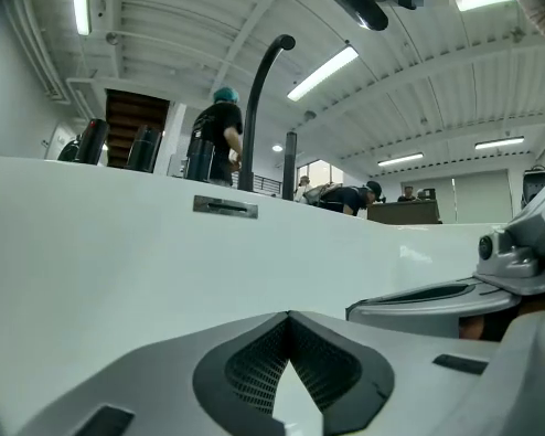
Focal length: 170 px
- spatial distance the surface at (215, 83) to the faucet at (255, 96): 2723 mm
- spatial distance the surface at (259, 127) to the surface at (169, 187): 3749 mm
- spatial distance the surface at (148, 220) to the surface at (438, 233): 861 mm
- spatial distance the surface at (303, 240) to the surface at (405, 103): 3410 mm
